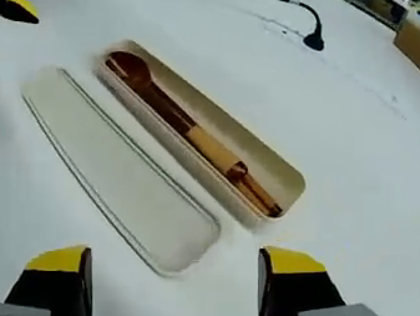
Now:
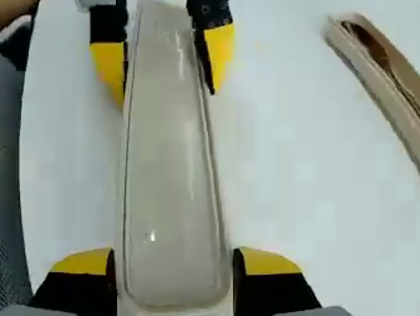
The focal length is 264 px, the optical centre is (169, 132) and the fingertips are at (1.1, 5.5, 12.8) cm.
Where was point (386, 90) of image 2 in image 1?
[139, 106]
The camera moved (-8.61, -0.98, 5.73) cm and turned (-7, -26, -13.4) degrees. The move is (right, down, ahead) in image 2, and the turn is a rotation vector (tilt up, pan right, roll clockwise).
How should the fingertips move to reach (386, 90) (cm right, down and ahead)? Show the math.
Same point in image 1: (139, 106)
Lens distortion: too large to triangulate
Depth by eye ~ 15.0 cm
Right of the camera ~ 16.9 cm
Down from the camera ~ -3.3 cm
Offset = (right, down, depth) - fingertips = (16.9, -3.3, 15.0) - (1.1, 5.5, 12.8) = (15.8, -8.8, 2.2) cm
If I closed now, would that point be between the fingertips? no
